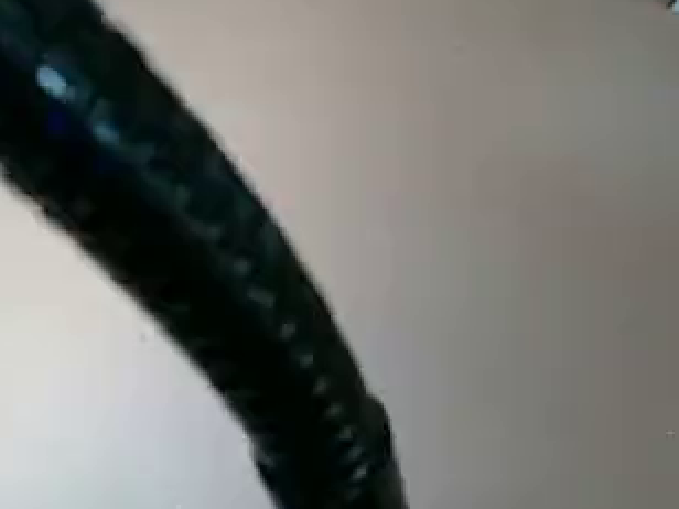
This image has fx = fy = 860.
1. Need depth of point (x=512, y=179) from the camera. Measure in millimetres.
259 mm.
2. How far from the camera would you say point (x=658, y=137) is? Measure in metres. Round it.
0.25 m.
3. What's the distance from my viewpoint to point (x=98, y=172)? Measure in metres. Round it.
0.05 m.
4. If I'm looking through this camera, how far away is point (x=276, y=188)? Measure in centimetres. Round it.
28 cm.
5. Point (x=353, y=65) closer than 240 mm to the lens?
No.
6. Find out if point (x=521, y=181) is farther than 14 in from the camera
No.
